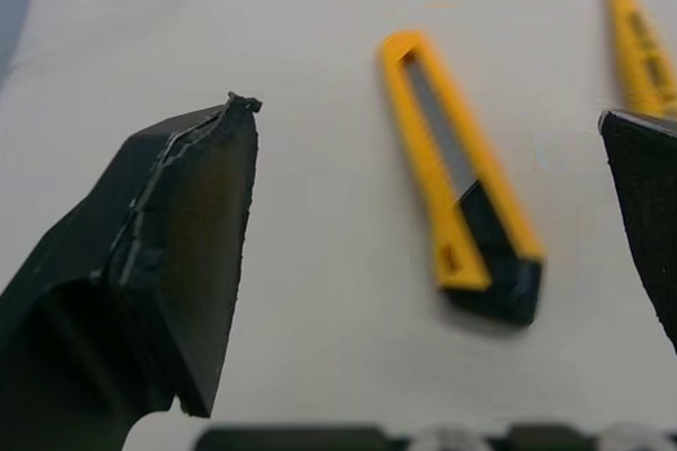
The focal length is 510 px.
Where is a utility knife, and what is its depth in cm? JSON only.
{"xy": [461, 180], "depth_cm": 20.1}
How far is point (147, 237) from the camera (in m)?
0.058
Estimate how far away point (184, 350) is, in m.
0.061
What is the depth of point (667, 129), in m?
0.078
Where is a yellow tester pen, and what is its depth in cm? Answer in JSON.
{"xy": [646, 57], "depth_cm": 22.5}
